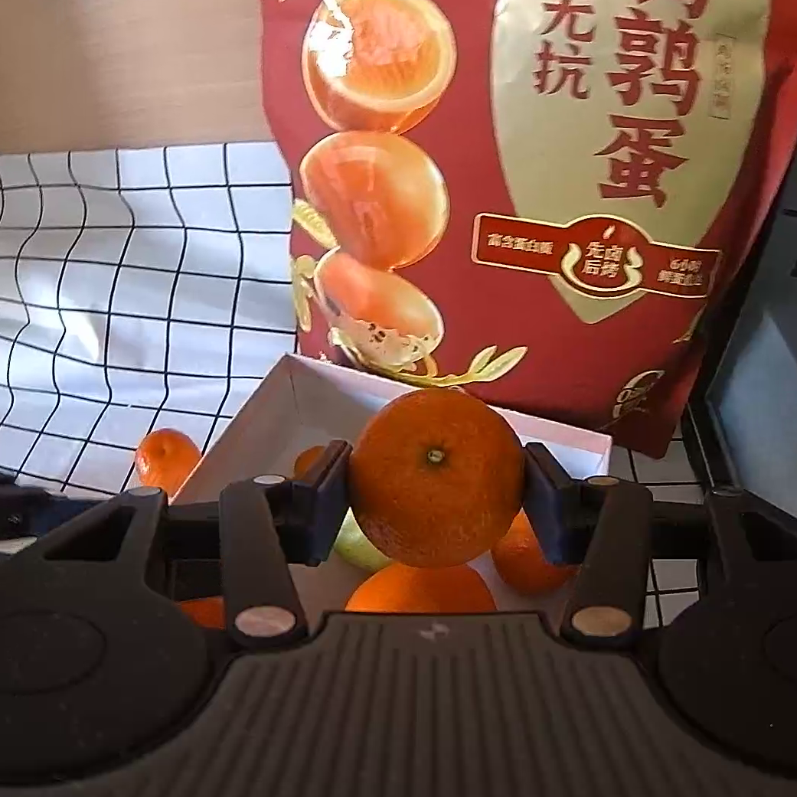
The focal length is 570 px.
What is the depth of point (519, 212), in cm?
25.5
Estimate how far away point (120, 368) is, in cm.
37.6
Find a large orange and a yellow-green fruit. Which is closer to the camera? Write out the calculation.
Large orange: pixel (437, 465), depth ≈ 11.9 cm
Yellow-green fruit: pixel (352, 554), depth ≈ 27.0 cm
Depths: 11.9 < 27.0
Answer: large orange
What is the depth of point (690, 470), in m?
0.35
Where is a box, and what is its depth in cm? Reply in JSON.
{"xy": [310, 403], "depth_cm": 34.4}
